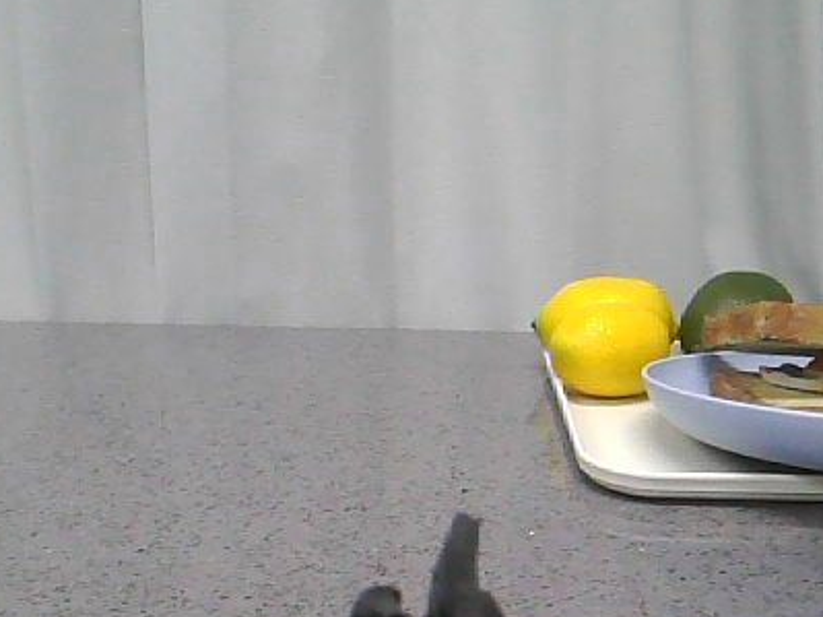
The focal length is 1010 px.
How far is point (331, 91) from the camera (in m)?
0.733
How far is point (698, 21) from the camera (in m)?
0.716
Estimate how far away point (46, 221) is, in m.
0.764
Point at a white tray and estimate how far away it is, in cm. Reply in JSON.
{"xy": [630, 450], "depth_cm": 51.3}
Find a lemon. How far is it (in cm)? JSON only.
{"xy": [603, 347], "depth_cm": 57.5}
